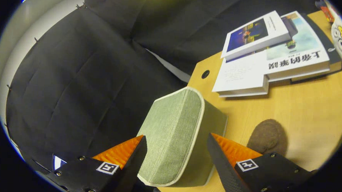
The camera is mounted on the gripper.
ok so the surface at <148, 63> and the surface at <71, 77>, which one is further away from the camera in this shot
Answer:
The surface at <148, 63>
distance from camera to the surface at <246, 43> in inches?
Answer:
11.0 in
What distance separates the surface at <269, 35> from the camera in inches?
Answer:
8.1 in
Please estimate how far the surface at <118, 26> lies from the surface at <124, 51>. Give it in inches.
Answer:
11.1 in
